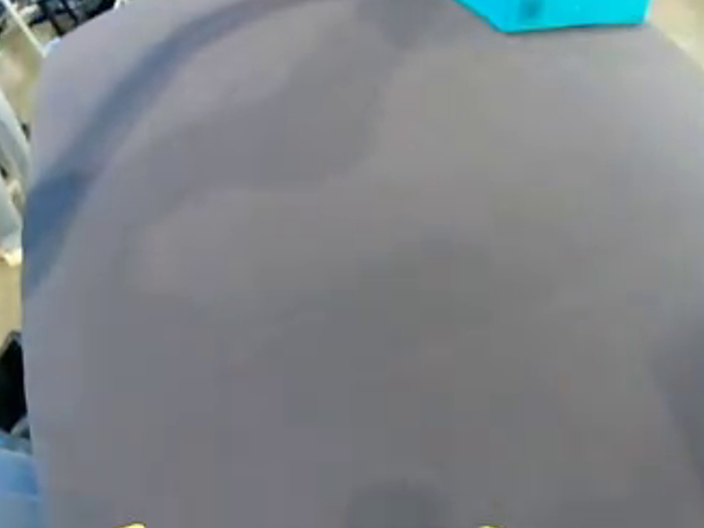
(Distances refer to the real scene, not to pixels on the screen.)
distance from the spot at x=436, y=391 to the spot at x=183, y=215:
27.7 centimeters
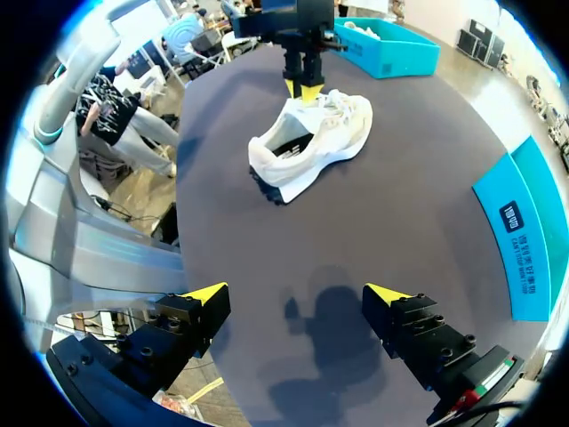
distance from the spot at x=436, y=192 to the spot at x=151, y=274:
85.7 centimeters
